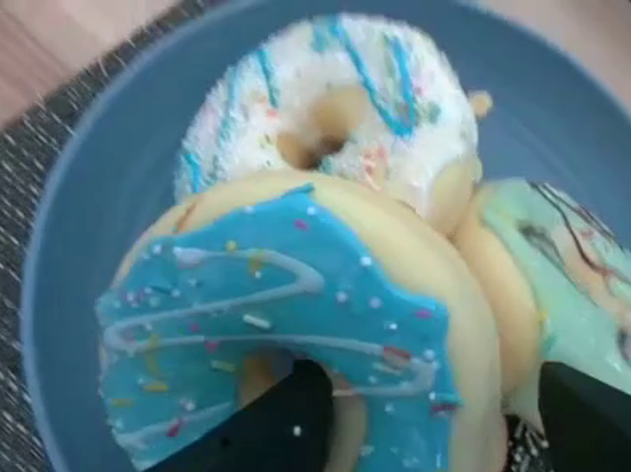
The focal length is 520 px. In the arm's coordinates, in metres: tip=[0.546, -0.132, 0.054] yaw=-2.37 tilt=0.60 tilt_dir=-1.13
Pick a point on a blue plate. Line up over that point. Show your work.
Blue plate: pixel (60, 305)
Where the gripper would land: (437, 381)
Error right in the picture ≈ -0.086 m
Error up in the picture ≈ 0.018 m
Picture right, in the arm's axes = (cos(yaw), sin(yaw)) = (cos(-2.37), sin(-2.37)) = (-0.717, -0.697)
Picture up, in the arm's axes = (-sin(yaw), cos(yaw)) = (0.697, -0.717)
Move = error right · picture right + error up · picture up = -0.086 · (-0.717, -0.697) + 0.018 · (0.697, -0.717) = (0.074, 0.047) m
Goal = tip + move = (0.546, -0.132) + (0.074, 0.047) = (0.620, -0.085) m
Distance to move = √(0.074² + 0.047²) = 0.088 m
Already lined up (within 0.02 m)? 0.088 ≥ 0.02, so no
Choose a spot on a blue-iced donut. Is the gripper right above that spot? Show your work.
Blue-iced donut: pixel (217, 328)
Where the gripper would land: (437, 381)
Error right in the picture ≈ -0.044 m
Error up in the picture ≈ 0.009 m
Picture right, in the arm's axes = (cos(yaw), sin(yaw)) = (cos(-2.37), sin(-2.37)) = (-0.717, -0.697)
Picture up, in the arm's axes = (-sin(yaw), cos(yaw)) = (0.697, -0.717)
Move = error right · picture right + error up · picture up = -0.044 · (-0.717, -0.697) + 0.009 · (0.697, -0.717) = (0.038, 0.024) m
Goal = tip + move = (0.546, -0.132) + (0.038, 0.024) = (0.584, -0.108) m
Distance to move = √(0.038² + 0.024²) = 0.045 m
Lined up (within 0.02 m)? 0.045 ≥ 0.02, so no
